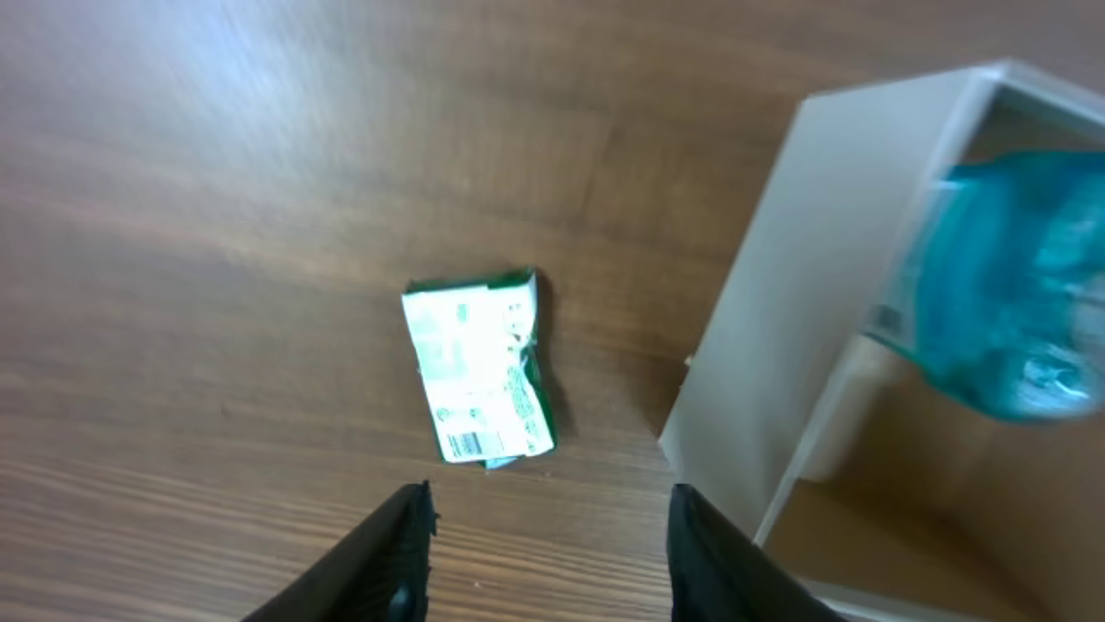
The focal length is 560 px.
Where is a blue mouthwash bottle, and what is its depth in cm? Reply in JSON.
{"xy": [991, 310], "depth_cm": 15.2}
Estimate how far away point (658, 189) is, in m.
0.262
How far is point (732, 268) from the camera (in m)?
0.275
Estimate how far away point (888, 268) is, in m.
0.172
